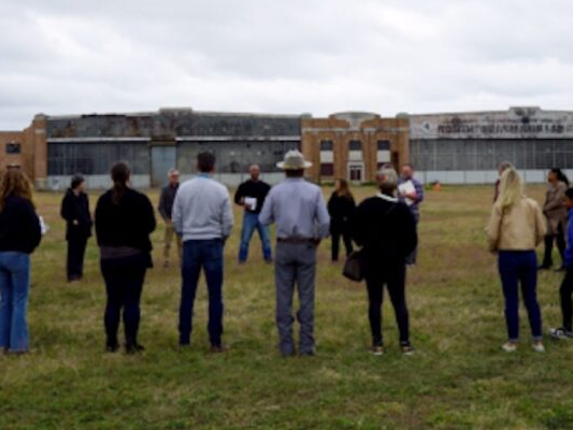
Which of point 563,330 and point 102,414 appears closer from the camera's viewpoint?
point 102,414

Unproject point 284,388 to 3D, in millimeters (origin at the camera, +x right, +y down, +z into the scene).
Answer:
(-15, 1443, 5723)

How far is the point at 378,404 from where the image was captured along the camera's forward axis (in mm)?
5257

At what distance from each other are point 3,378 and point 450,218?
20.7 metres

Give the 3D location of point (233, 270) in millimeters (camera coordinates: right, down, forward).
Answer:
(-978, 1029, 12793)

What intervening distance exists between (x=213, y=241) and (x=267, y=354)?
126 cm

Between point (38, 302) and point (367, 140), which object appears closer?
point (38, 302)

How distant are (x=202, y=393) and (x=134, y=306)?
1704mm

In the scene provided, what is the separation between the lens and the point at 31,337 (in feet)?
25.6

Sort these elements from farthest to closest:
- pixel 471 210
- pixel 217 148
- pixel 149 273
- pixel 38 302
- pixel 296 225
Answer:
pixel 217 148 > pixel 471 210 > pixel 149 273 > pixel 38 302 > pixel 296 225

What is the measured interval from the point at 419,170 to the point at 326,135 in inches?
411

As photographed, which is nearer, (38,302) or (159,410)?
(159,410)

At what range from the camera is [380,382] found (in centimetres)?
585

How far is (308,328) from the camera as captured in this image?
682 cm

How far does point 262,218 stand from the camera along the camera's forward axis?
6.98m

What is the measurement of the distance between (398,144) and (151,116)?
24.8 meters

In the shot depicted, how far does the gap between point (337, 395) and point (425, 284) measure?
577 cm

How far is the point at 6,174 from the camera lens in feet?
23.4

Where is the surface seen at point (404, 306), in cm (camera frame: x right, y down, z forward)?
(117, 91, 676)

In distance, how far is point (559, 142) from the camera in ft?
231

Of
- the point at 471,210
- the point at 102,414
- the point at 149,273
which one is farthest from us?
the point at 471,210

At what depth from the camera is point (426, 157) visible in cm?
7011

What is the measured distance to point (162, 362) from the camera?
6609 millimetres
